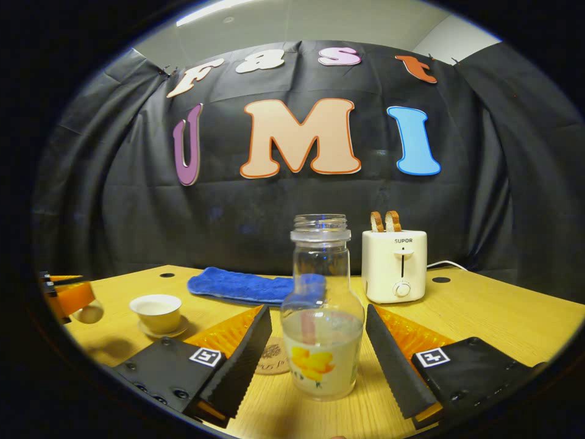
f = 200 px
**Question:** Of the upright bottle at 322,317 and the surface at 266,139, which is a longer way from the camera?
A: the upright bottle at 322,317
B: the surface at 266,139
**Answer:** B: the surface at 266,139

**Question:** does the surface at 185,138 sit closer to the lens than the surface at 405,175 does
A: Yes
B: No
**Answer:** B: No

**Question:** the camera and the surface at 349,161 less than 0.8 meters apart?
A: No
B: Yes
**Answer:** B: Yes

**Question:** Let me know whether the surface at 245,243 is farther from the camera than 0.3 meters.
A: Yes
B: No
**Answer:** A: Yes

